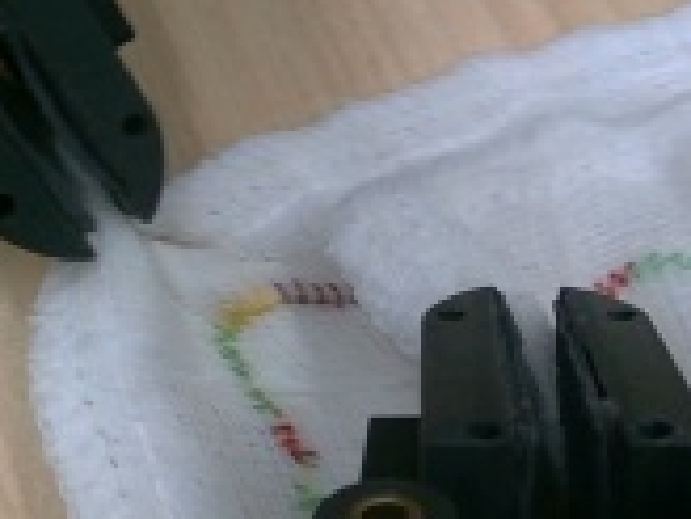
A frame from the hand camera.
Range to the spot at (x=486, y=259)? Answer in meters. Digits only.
0.106

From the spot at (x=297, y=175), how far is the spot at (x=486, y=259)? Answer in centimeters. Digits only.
2.7

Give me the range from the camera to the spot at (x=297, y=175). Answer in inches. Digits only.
4.6

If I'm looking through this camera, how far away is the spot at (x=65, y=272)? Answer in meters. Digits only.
0.116

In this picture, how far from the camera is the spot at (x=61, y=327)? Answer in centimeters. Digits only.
10.4

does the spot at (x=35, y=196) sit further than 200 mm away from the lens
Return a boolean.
false

